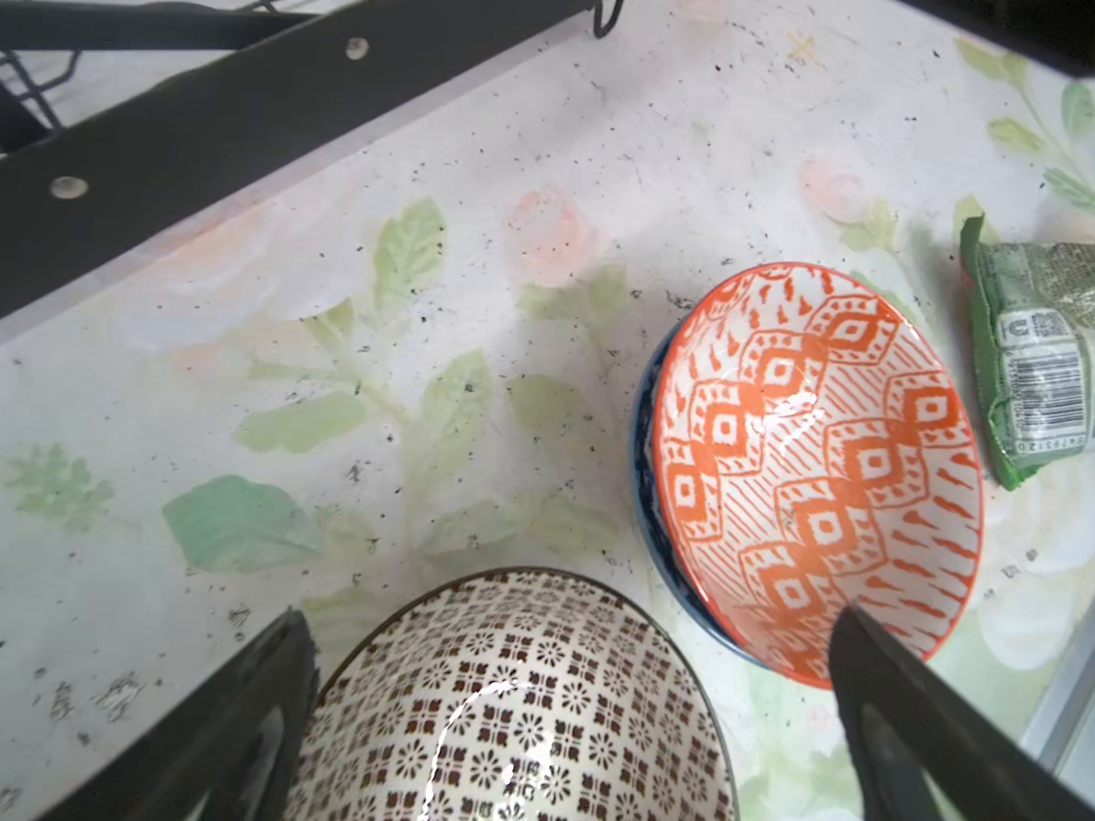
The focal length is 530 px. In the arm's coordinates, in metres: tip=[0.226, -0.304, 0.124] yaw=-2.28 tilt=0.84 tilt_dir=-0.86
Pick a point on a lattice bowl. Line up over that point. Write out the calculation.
Lattice bowl: pixel (508, 711)
Going straight down, the gripper lands at: (534, 613)
Gap right in the image: about -0.005 m
Gap up in the image: about -0.024 m
Image right, in the arm's axes = (cos(yaw), sin(yaw)) = (cos(-2.28), sin(-2.28)) = (-0.651, -0.759)
Image up, in the arm's axes = (-sin(yaw), cos(yaw)) = (0.759, -0.651)
Move = gap right * image right + gap up * image up = -0.005 * (-0.651, -0.759) + (-0.024) * (0.759, -0.651) = (-0.015, 0.019) m
Target = tip + move = (0.226, -0.304) + (-0.015, 0.019) = (0.211, -0.285) m
Distance to move = sqrt((-0.015)^2 + 0.019^2) = 0.024 m
Lined up already (within 0.02 m)? 0.024 >= 0.02, so no
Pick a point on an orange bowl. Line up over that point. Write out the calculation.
Orange bowl: pixel (817, 476)
Going straight down, the gripper lands at: (534, 613)
Gap right in the image: about 0.112 m
Gap up in the image: about 0.041 m
Image right, in the arm's axes = (cos(yaw), sin(yaw)) = (cos(-2.28), sin(-2.28)) = (-0.651, -0.759)
Image up, in the arm's axes = (-sin(yaw), cos(yaw)) = (0.759, -0.651)
Move = gap right * image right + gap up * image up = 0.112 * (-0.651, -0.759) + 0.041 * (0.759, -0.651) = (-0.042, -0.112) m
Target = tip + move = (0.226, -0.304) + (-0.042, -0.112) = (0.184, -0.416) m
Distance to move = sqrt((-0.042)^2 + (-0.112)^2) = 0.120 m
Lined up already (within 0.02 m)? 0.120 >= 0.02, so no
